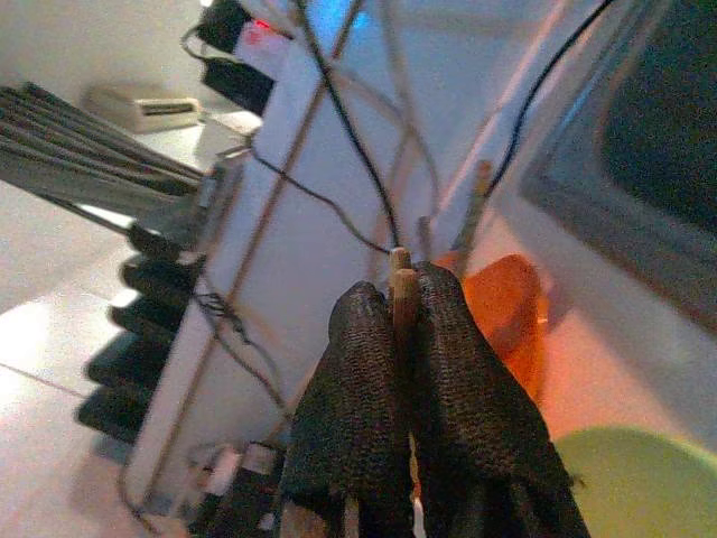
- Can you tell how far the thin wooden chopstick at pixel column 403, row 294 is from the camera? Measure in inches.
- The thin wooden chopstick at pixel column 403, row 294 lies at roughly 3.2 in from the camera.
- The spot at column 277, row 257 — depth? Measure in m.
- From the viewpoint of this photo, the spot at column 277, row 257 is 0.478 m away.
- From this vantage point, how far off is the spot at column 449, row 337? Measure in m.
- The distance between the lens and the spot at column 449, row 337 is 0.070 m.
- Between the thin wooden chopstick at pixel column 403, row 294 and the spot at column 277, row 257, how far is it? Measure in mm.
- distance from the spot at column 277, row 257 to the thin wooden chopstick at pixel column 403, row 294 is roughly 409 mm
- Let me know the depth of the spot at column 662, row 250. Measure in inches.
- The distance from the camera to the spot at column 662, row 250 is 8.1 in.
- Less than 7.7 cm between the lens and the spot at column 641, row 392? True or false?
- false
